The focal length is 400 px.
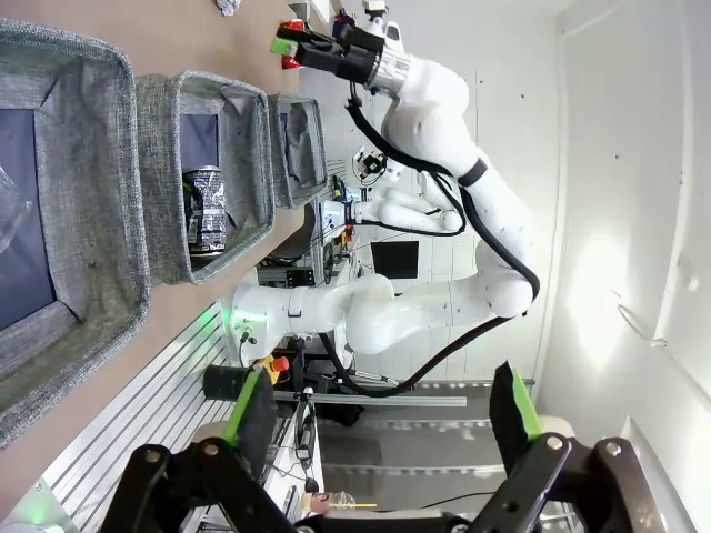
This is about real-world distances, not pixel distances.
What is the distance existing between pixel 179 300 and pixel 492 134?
11.349 feet

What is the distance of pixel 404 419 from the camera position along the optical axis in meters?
3.52

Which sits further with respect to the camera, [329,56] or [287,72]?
[287,72]

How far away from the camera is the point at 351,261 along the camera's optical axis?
251.4 cm

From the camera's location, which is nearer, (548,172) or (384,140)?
(384,140)

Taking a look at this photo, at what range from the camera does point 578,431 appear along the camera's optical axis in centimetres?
277.1

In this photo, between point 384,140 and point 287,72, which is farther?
point 287,72

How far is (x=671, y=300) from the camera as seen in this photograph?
1761mm

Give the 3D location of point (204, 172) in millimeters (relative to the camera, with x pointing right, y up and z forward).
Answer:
(-192, 123, 463)

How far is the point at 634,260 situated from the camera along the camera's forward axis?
2.17 m

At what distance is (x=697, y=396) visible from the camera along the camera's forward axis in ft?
4.74

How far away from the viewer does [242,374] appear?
853mm

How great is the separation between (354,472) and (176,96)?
326.4cm

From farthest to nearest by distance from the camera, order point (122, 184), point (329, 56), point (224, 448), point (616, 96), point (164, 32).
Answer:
point (616, 96) → point (329, 56) → point (164, 32) → point (122, 184) → point (224, 448)

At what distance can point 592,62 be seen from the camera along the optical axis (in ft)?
8.17

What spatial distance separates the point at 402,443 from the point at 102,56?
3528 mm

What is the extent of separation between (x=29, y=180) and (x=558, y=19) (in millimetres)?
4135

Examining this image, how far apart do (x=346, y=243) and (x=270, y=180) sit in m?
1.75

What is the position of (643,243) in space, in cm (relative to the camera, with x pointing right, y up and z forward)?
(174.9, 17.7, 205.5)

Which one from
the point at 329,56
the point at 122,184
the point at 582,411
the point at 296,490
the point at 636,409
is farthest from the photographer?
the point at 582,411

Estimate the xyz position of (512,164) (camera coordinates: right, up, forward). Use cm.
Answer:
(138.9, 98.0, 341.3)

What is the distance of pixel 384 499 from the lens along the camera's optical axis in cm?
282.1

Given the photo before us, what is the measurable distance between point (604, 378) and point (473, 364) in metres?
1.60
